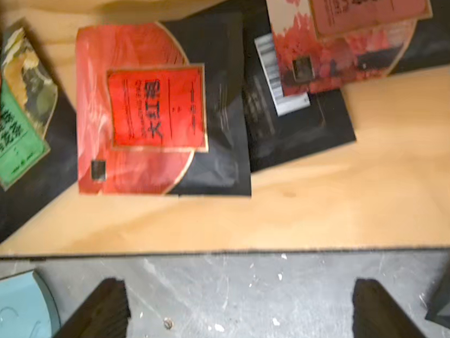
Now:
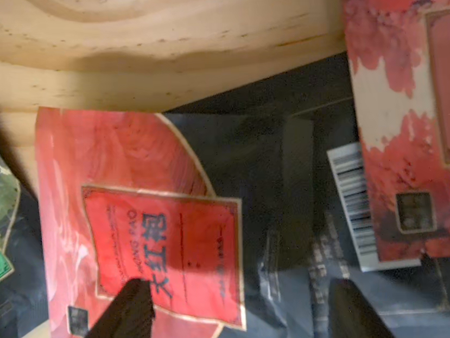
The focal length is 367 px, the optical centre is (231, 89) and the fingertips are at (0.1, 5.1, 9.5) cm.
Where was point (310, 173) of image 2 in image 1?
[242, 46]
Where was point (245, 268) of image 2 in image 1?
[207, 108]
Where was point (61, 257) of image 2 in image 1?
[89, 126]
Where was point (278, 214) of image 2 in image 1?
[226, 72]
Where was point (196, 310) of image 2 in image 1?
[177, 142]
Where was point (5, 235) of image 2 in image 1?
[46, 124]
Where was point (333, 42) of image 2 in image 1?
out of view
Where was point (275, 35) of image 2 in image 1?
out of view
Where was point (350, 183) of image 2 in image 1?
[268, 58]
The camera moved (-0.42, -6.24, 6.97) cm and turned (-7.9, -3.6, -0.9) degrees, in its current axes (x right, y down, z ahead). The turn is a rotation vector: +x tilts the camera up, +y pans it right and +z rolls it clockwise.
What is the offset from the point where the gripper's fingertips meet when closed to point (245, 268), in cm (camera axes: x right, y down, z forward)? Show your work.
In image 1: (207, 108)
Lens distortion: small
With the camera's turn undone = (207, 108) rotated by (7.9, 3.6, 0.9) degrees = (230, 57)
Parallax in y = 57 − 268 = -211 px
Pixels from centre = 57 − 89 = -32 px
Depth = (focal length × move down − pixels from centre × move ahead) ÷ parallax = (367 × (-6.24) − (-32) × 6.97) ÷ (-211) = (-2290.08 − (-223.04)) ÷ (-211) = -2067.04 ÷ (-211) = 9.8 cm
Right of the camera ≈ 0.4 cm
Down from the camera ≈ 4.5 cm
Offset = (right, down, depth) − fingertips = (0.4, 4.5, 9.8) − (0.1, 5.1, 9.5) = (0.3, -0.6, 0.3) cm
Between the fingers? maybe
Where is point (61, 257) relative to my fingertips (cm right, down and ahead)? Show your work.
In image 1: (89, 126)
Lens distortion: small
With the camera's turn undone = (89, 126) rotated by (7.9, 3.6, 0.9) degrees = (115, 73)
Parallax in y = 73 − 257 = -184 px
Pixels from centre = 73 − 89 = -16 px
Depth = (focal length × move down − pixels from centre × move ahead) ÷ parallax = (367 × (-6.24) − (-16) × 6.97) ÷ (-184) = (-2290.08 − (-111.52)) ÷ (-184) = -2178.56 ÷ (-184) = 11.8 cm
Right of the camera ≈ -5.5 cm
Down from the camera ≈ 5.0 cm
Offset = (right, down, depth) − fingertips = (-5.5, 5.0, 11.8) − (0.1, 5.1, 9.5) = (-5.6, -0.1, 2.3) cm
Between the fingers? no
